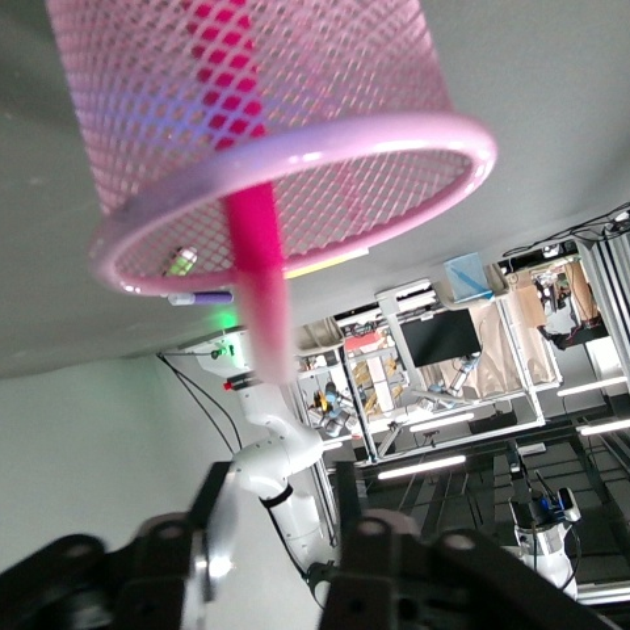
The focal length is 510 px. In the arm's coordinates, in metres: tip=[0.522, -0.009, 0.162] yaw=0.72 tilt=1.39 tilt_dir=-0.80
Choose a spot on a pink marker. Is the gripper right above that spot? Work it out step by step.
Pink marker: pixel (255, 236)
Where the gripper would land: (148, 48)
Offset right in the picture: about 0.019 m
Offset up in the picture: about 0.038 m (measured in the arm's xy plane; from this camera angle, the point appears below the landing spot)
Picture right, in the arm's axes = (cos(yaw), sin(yaw)) = (cos(0.72), sin(0.72)) = (0.752, 0.659)
Picture up, in the arm's axes = (-sin(yaw), cos(yaw)) = (-0.659, 0.752)
Move = offset right * picture right + offset up * picture up = 0.019 * (0.752, 0.659) + 0.038 * (-0.659, 0.752) = (-0.011, 0.041) m
New position = tip + move = (0.522, -0.009) + (-0.011, 0.041) = (0.511, 0.032) m
Length of the move = sqrt((-0.011)^2 + 0.041^2) = 0.042 m
Lined up (within 0.02 m)? 0.042 >= 0.02, so no
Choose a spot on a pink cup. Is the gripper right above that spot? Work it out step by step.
Pink cup: pixel (432, 138)
Where the gripper would land: (148, 48)
Offset right in the picture: about 0.053 m
Offset up in the picture: about 0.093 m (measured in the arm's xy plane; from this camera angle, the point appears below the landing spot)
Picture right, in the arm's axes = (cos(yaw), sin(yaw)) = (cos(0.72), sin(0.72)) = (0.752, 0.659)
Picture up, in the arm's axes = (-sin(yaw), cos(yaw)) = (-0.659, 0.752)
Move = offset right * picture right + offset up * picture up = 0.053 * (0.752, 0.659) + 0.093 * (-0.659, 0.752) = (-0.021, 0.105) m
New position = tip + move = (0.522, -0.009) + (-0.021, 0.105) = (0.501, 0.096) m
Length of the move = sqrt((-0.021)^2 + 0.105^2) = 0.107 m
Lined up (within 0.02 m)? 0.107 >= 0.02, so no
